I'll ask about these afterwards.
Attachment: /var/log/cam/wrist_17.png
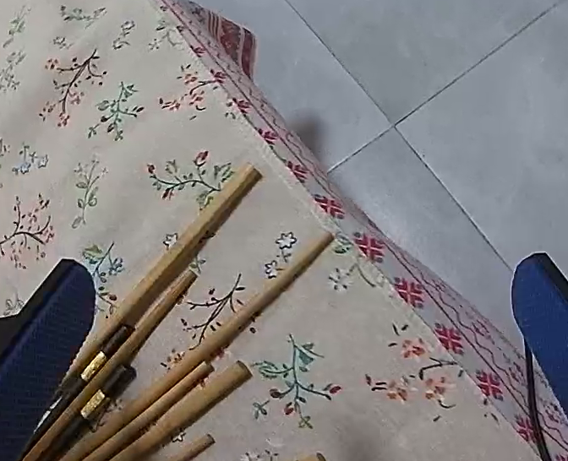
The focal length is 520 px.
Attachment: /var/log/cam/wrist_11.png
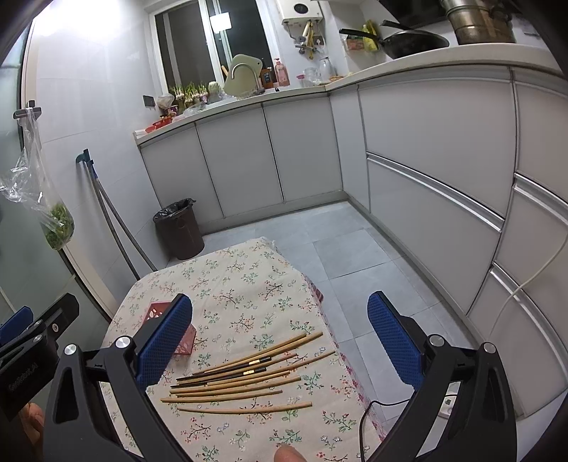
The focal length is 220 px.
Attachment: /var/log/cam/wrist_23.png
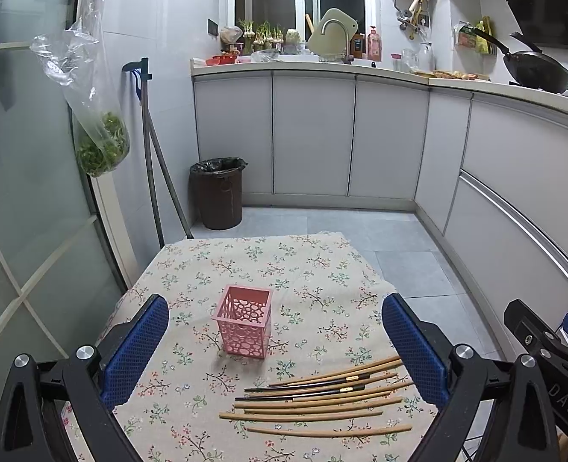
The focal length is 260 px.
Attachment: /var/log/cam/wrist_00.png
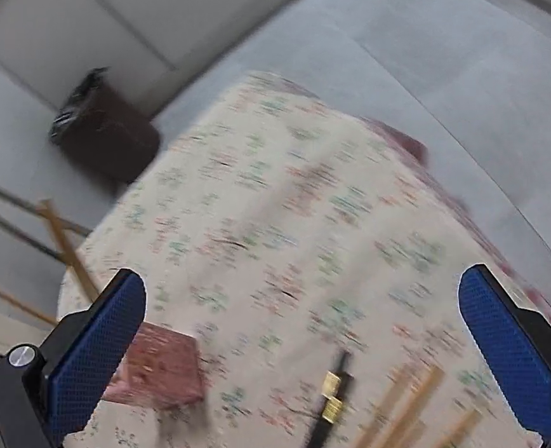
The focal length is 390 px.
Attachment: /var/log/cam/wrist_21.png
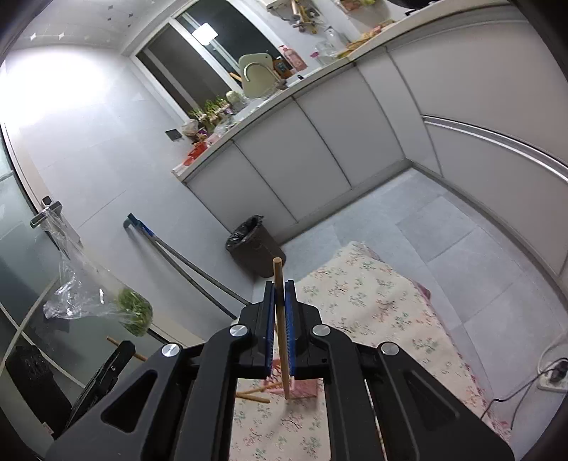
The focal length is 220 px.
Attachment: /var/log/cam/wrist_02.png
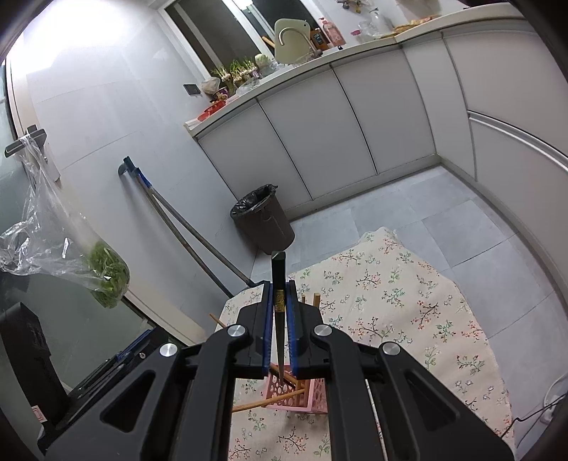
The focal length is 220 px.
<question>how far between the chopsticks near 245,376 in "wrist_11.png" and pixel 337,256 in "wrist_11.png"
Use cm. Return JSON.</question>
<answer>{"estimate_cm": 75.2}</answer>
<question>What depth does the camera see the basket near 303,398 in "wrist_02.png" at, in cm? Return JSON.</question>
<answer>{"estimate_cm": 28.3}</answer>
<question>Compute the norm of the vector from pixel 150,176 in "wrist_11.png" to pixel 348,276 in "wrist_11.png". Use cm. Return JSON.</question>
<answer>{"estimate_cm": 129.6}</answer>
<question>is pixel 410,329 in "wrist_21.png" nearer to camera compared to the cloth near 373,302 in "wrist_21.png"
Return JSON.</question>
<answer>{"estimate": true}</answer>
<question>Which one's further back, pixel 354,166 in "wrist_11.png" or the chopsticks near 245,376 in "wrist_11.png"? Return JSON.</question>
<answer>{"estimate": "pixel 354,166 in \"wrist_11.png\""}</answer>
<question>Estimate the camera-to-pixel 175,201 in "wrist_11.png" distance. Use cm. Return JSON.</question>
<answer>{"estimate_cm": 131.1}</answer>
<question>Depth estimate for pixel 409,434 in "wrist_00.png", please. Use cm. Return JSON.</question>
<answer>{"estimate_cm": 24.4}</answer>
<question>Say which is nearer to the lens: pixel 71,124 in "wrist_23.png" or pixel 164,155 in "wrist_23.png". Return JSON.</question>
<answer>{"estimate": "pixel 71,124 in \"wrist_23.png\""}</answer>
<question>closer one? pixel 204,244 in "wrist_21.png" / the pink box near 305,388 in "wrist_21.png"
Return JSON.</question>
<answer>{"estimate": "pink box near 305,388 in \"wrist_21.png\""}</answer>
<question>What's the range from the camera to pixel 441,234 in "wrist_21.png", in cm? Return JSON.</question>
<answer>{"estimate_cm": 72.3}</answer>
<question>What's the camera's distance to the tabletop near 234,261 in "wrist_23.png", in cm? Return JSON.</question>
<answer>{"estimate_cm": 62.2}</answer>
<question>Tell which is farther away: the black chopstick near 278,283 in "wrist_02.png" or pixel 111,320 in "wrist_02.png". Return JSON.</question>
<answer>{"estimate": "pixel 111,320 in \"wrist_02.png\""}</answer>
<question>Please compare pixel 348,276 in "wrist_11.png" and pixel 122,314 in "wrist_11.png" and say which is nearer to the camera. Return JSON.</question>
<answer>{"estimate": "pixel 122,314 in \"wrist_11.png\""}</answer>
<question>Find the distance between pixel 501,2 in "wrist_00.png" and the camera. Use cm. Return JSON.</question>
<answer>{"estimate_cm": 64.5}</answer>
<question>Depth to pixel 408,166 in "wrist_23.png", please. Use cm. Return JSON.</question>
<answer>{"estimate_cm": 129.3}</answer>
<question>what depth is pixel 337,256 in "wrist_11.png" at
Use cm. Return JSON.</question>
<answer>{"estimate_cm": 98.9}</answer>
